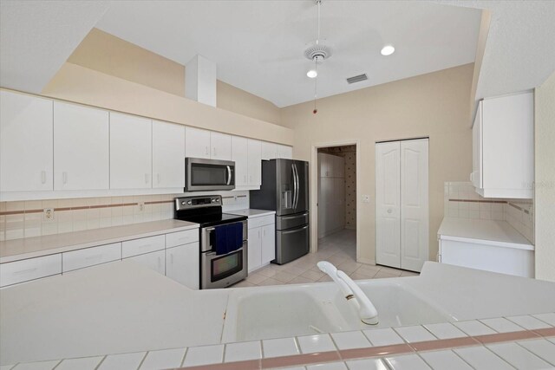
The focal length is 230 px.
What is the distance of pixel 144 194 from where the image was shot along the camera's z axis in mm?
2604

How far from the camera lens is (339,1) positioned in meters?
2.04

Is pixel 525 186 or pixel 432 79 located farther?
pixel 432 79

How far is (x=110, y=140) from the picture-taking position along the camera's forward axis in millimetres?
2309

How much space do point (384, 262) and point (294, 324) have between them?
3283 mm

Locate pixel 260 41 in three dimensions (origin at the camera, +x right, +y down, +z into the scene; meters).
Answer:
(-0.20, -1.67, 2.65)

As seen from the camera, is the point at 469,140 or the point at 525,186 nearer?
the point at 525,186

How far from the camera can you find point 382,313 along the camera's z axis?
1046 millimetres

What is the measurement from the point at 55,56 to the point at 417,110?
3.97 meters

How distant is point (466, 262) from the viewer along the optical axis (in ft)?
6.84

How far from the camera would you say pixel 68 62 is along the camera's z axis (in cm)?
209

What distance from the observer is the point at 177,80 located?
3.22 m

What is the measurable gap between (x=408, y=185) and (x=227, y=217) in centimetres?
276

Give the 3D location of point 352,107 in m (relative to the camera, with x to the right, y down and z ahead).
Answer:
(1.31, -1.34, 3.97)

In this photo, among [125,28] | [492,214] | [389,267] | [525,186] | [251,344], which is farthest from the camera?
[389,267]

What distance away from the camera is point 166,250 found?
2.43 metres

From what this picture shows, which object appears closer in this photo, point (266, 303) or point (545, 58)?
point (266, 303)

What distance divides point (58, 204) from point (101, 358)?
2546mm

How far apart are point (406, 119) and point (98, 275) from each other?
3989 millimetres

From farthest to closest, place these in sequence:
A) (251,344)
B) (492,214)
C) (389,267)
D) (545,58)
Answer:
(389,267)
(492,214)
(545,58)
(251,344)

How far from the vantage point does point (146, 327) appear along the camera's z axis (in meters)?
0.72

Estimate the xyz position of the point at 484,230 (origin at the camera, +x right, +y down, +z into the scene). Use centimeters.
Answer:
(214, 47, 236)

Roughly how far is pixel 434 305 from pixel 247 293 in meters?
0.72
